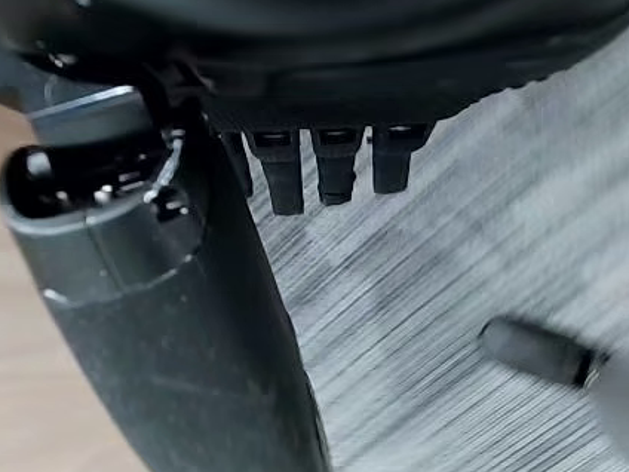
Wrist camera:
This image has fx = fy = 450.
1. Estimate the depth separation of pixel x=516, y=446 relative to pixel x=175, y=58.
Roughly 49.5 cm farther from the camera.
2. Pixel x=548, y=126 vs pixel x=192, y=336, which is nearer the lens?
Pixel x=192, y=336 is closest.
3. How far off is pixel x=192, y=336 from pixel x=175, y=58?
About 3.5 cm, straight-line.
4. what depth is pixel x=542, y=107 at
Pixel x=542, y=107 sits about 58.5 cm away.
5. what depth is pixel x=485, y=92 at
The depth is 6.8 cm.
6. Is pixel x=22, y=48 at less than 2 cm from the camera? (Y/N)
N
7. Could you work out the distance between pixel x=542, y=107 and pixel x=485, y=92?
About 59.5 cm.
